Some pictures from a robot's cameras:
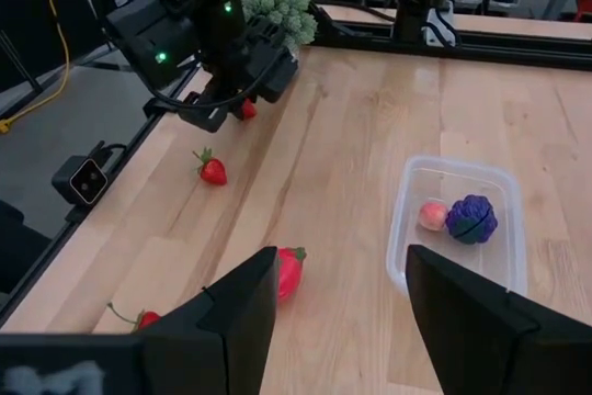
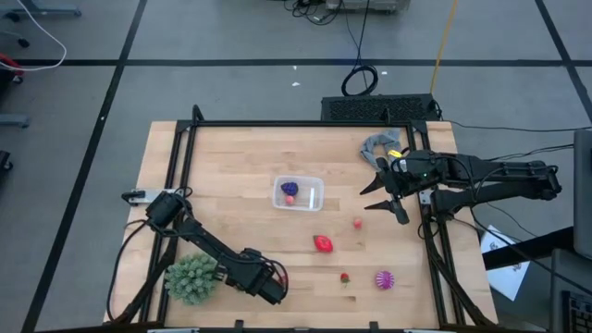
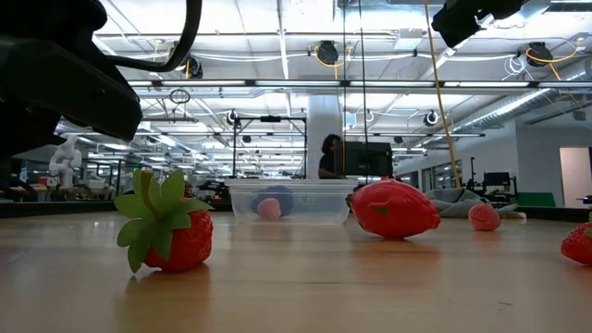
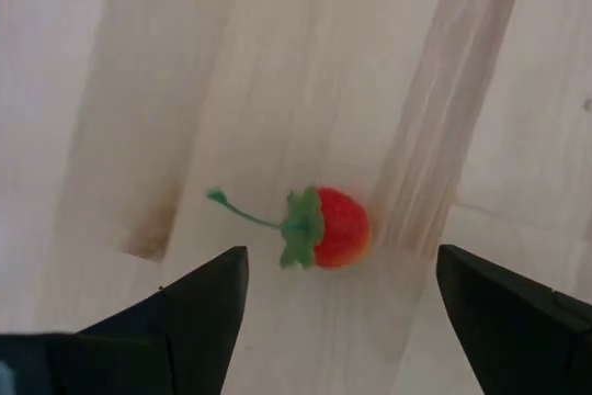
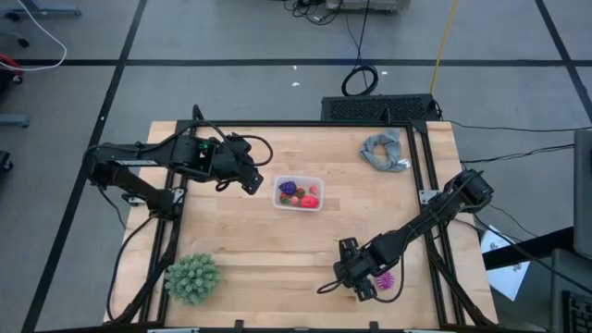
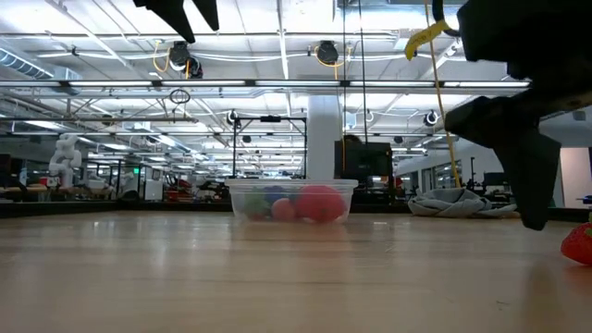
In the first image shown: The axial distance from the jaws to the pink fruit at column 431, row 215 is ten inches.
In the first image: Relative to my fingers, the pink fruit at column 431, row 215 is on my right.
